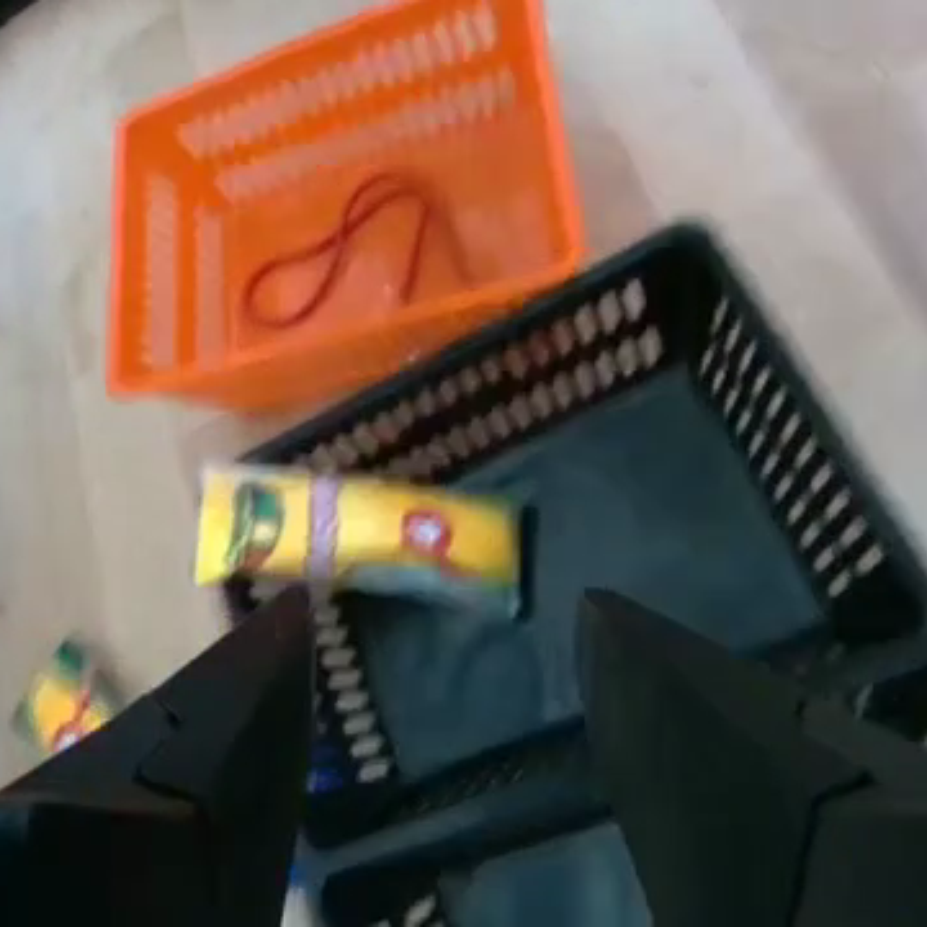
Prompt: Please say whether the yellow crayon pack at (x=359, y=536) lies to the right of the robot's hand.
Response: no

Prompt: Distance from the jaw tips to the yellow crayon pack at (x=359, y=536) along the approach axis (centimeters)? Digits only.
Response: 10.7

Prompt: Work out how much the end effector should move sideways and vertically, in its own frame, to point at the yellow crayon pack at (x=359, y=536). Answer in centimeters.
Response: 1.2 to the left / 3.7 down

